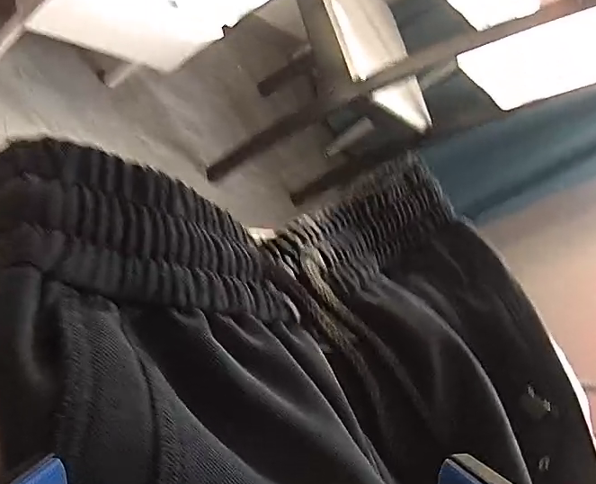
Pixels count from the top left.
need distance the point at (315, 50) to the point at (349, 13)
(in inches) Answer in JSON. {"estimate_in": 5.0}
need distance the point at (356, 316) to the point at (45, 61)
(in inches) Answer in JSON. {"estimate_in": 44.5}
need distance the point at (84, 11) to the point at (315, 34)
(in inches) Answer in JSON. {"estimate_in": 20.0}
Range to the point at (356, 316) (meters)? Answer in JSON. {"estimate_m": 0.356}
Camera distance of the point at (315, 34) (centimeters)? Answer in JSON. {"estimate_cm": 139.6}
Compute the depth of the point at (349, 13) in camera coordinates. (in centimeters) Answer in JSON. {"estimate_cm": 142.9}
